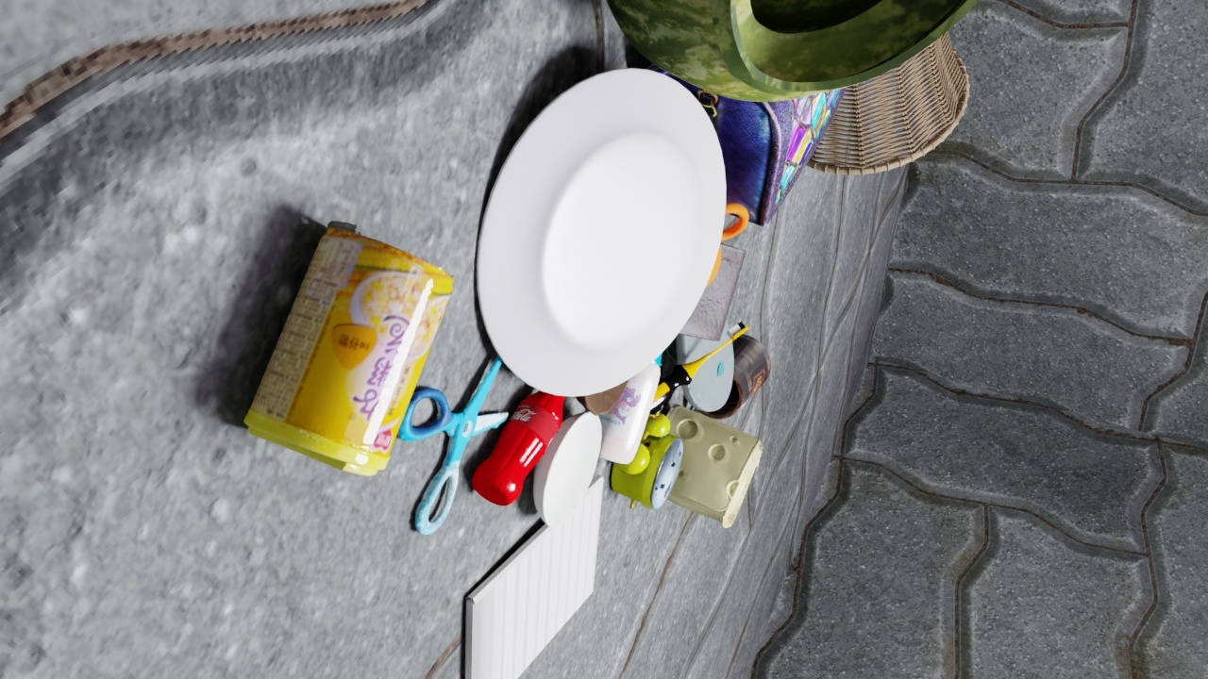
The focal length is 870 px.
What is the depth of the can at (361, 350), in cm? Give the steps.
Edge pixels: (397, 249), (308, 457)
Actual size across the view ≈ 10.7 cm
Size in pixels = √((397 - 308)² + (457 - 249)²) = 226 px
Distance = focal length · actual size / size in pixels = 870 · 10.7 / 226 = 41.2 cm
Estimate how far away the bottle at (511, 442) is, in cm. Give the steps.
Edge pixels: (550, 394), (487, 500)
Actual size across the view ≈ 9.3 cm
Size in pixels = √((550 - 487)² + (500 - 394)²) = 123 px
Distance = focal length · actual size / size in pixels = 870 · 9.3 / 123 = 65.8 cm
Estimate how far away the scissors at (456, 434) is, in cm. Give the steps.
Edge pixels: (501, 367), (413, 512)
Actual size across the view ≈ 11.3 cm
Size in pixels = √((501 - 413)² + (512 - 367)²) = 170 px
Distance = focal length · actual size / size in pixels = 870 · 11.3 / 170 = 57.8 cm
